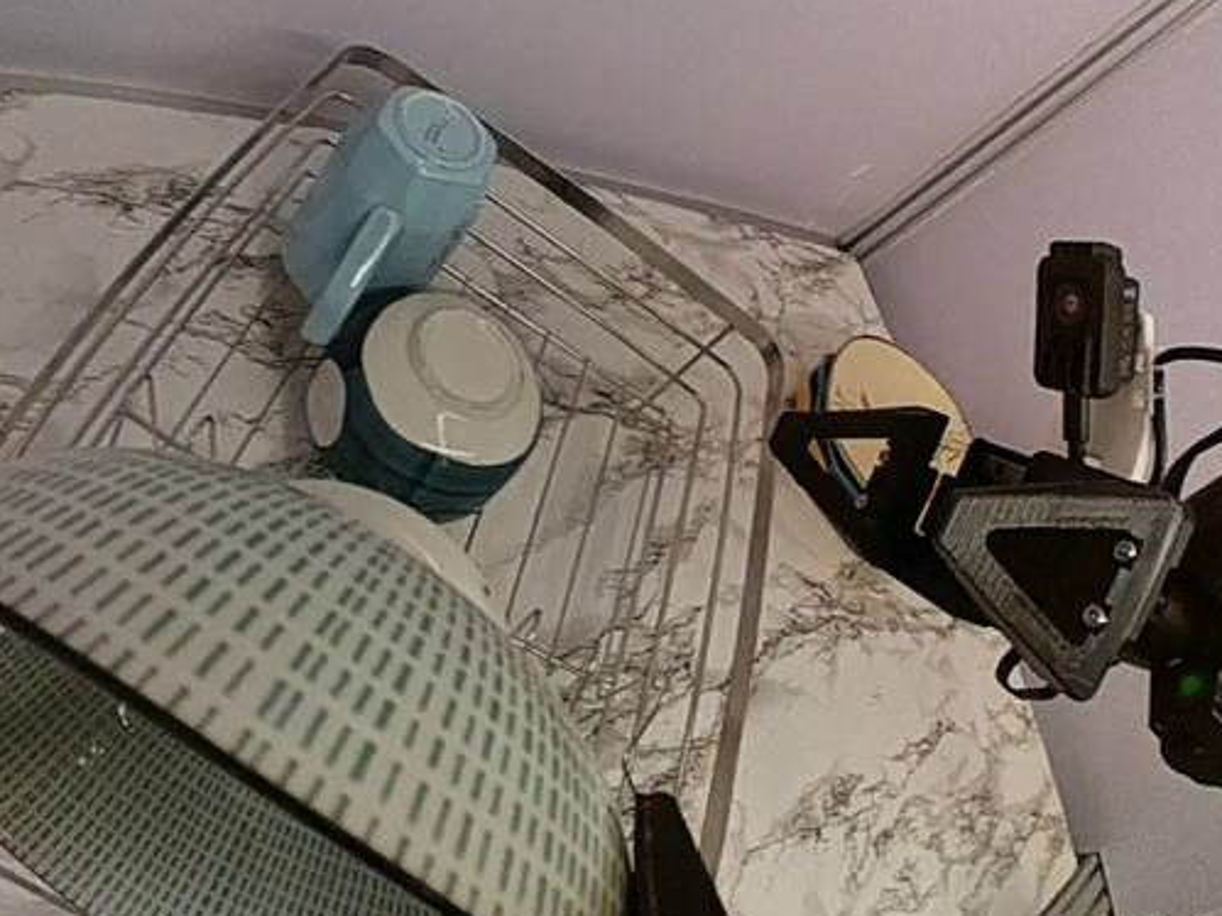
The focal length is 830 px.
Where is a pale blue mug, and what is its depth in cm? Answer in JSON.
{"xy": [400, 187], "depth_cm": 35.0}
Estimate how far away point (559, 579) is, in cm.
45.5
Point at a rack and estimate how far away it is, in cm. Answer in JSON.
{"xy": [623, 547], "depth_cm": 49.5}
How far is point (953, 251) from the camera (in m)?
0.837
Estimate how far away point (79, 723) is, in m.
0.097
